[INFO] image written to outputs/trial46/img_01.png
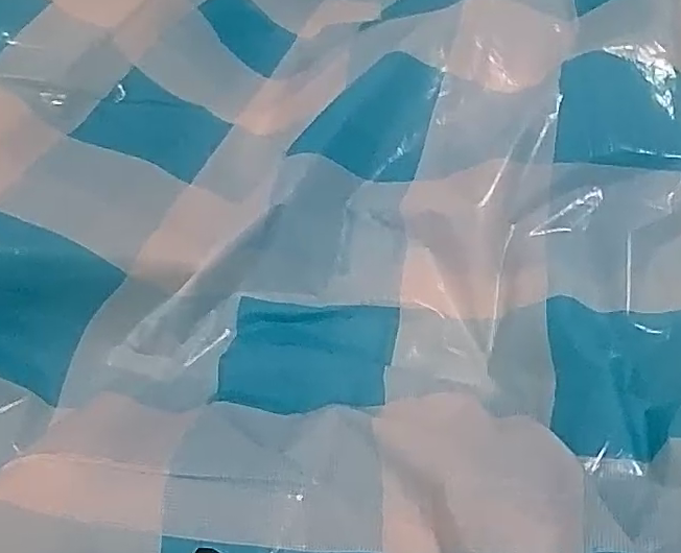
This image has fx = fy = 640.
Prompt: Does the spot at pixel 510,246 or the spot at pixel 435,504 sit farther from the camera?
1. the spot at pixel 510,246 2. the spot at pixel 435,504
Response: 1.

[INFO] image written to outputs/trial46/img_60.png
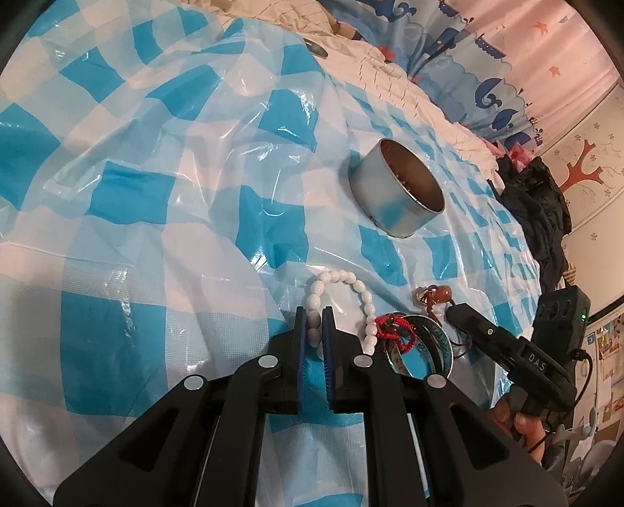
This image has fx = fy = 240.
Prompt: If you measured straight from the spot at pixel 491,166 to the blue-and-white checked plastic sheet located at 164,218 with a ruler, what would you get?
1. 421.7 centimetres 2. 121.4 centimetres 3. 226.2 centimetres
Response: 2.

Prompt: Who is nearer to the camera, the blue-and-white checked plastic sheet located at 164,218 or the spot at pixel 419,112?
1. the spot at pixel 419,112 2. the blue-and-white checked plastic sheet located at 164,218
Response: 2.

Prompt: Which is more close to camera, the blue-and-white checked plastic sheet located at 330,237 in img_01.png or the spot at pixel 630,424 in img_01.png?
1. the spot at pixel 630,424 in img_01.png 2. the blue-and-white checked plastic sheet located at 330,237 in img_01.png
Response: 1.

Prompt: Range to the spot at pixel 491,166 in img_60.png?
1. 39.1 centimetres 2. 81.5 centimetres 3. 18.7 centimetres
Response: 2.

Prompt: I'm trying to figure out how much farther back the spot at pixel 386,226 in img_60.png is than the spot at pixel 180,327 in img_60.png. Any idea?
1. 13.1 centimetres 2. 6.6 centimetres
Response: 1.

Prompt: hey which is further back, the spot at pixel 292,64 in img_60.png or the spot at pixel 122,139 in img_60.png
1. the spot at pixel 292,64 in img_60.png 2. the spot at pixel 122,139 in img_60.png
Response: 1.

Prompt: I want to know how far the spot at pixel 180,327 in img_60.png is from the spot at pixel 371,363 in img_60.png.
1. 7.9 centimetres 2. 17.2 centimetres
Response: 1.

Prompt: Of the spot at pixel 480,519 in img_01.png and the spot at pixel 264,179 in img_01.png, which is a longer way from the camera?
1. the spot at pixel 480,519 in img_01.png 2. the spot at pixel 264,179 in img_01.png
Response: 2.

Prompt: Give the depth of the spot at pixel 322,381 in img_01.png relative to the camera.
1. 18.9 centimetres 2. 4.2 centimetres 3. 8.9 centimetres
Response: 1.

